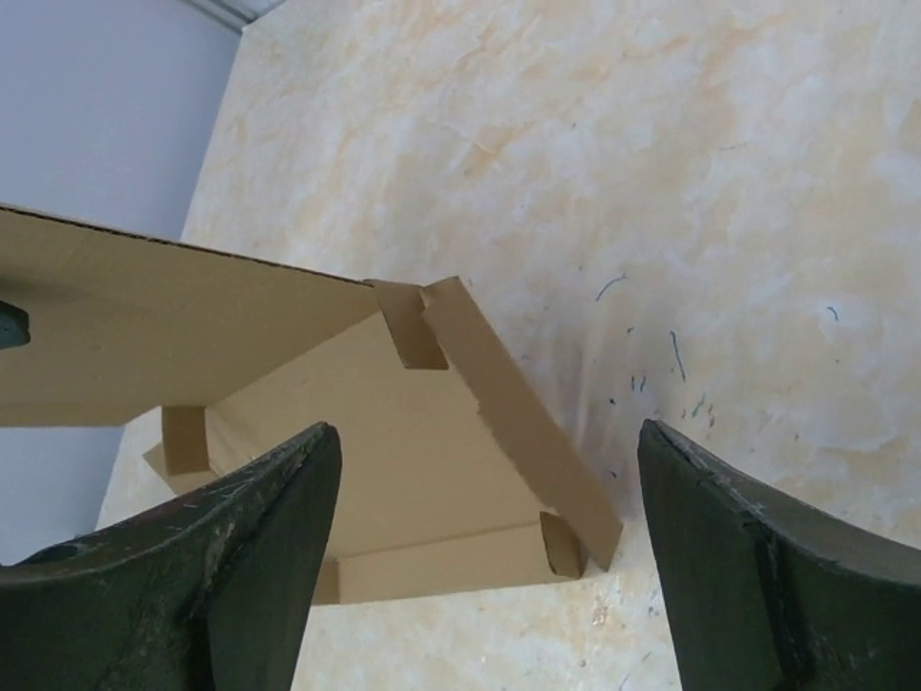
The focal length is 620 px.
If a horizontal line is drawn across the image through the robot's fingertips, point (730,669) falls below it.
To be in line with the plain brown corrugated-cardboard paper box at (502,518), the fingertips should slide 0.003 meters right.
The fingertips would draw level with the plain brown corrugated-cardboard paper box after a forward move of 0.048 meters.
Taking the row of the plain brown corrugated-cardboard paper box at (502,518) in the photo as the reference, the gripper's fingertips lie above it.
